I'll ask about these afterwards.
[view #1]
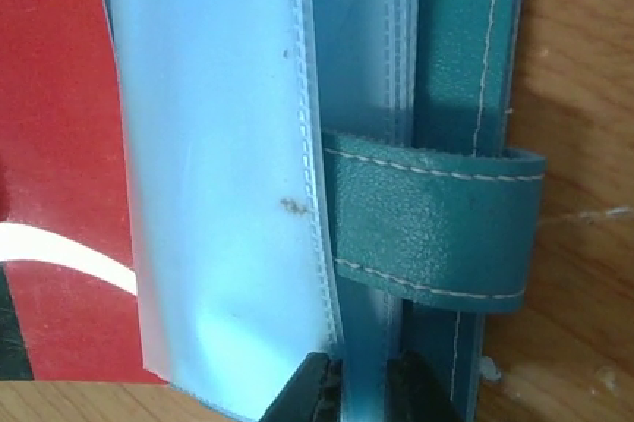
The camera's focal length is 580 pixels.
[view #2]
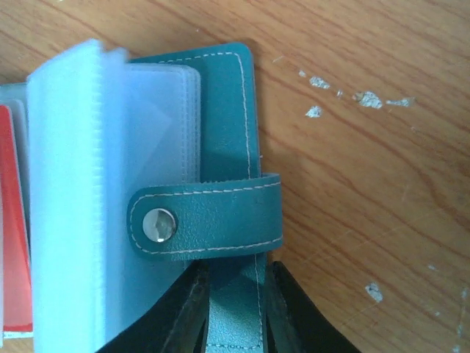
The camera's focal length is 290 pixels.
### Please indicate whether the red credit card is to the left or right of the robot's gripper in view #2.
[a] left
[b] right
a

